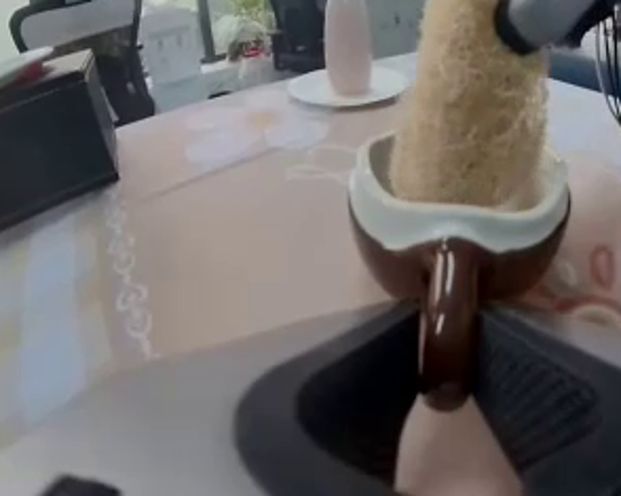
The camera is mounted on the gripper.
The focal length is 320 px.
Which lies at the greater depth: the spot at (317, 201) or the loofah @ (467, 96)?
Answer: spot at (317, 201)
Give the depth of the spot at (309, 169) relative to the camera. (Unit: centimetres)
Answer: 25.6
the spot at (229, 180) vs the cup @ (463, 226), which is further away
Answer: spot at (229, 180)
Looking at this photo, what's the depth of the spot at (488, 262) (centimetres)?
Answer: 10.5
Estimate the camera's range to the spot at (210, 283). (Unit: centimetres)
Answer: 19.2
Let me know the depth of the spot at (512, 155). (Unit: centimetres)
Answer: 9.2
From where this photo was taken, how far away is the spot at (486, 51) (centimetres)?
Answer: 7.8
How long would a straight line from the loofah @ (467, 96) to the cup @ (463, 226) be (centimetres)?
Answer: 4.7
